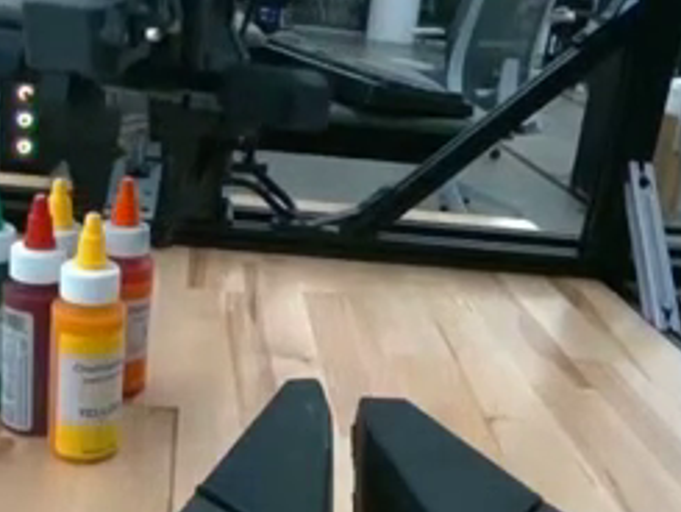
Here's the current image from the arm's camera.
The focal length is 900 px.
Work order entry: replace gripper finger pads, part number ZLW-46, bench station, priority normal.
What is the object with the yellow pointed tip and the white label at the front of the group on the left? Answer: It is a small squeeze bottle of yellow coloring.
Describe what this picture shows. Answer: A robot gripper with two dark fingers points over a light wooden tabletop, with a cluster of colorful squeeze bottles on the left and a black metal frame and office chair behind.
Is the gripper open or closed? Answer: The gripper is nearly closed, with only a narrow gap between its fingers.
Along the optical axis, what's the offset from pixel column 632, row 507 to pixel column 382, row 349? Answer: Pixel column 382, row 349 is 14.6cm farther back.
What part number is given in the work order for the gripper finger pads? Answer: ZLW-46
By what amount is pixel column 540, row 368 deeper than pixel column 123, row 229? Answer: Approximately 19.4cm.
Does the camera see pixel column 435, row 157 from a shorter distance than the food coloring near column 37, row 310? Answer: Nope
